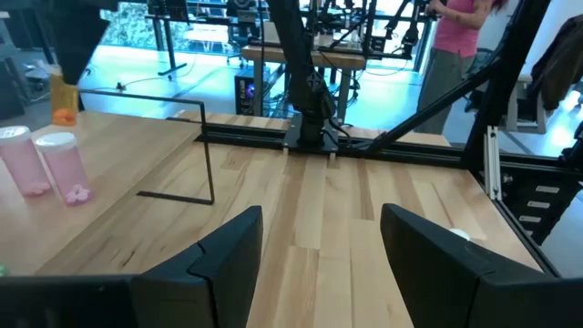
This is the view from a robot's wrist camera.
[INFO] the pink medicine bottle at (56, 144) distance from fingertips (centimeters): 24.2
